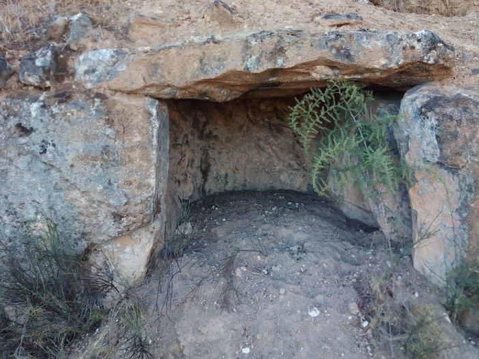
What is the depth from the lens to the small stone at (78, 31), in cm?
272.9
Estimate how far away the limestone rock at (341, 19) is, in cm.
283.0
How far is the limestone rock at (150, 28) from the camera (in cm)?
280.3
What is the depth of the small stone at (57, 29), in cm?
274.4
